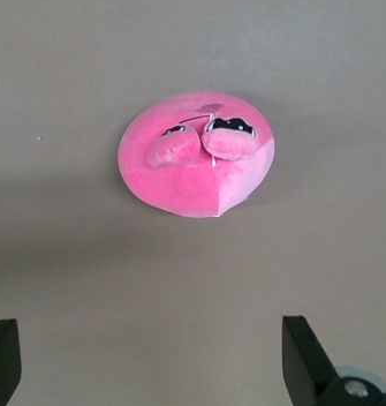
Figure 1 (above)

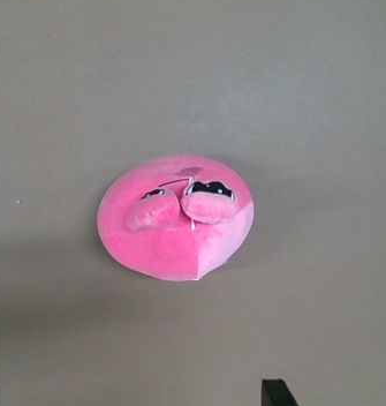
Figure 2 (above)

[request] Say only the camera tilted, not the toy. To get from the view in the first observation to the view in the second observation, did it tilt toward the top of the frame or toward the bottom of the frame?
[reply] toward the top of the frame
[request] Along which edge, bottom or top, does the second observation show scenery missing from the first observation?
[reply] top
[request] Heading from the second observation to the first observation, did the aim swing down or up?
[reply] down
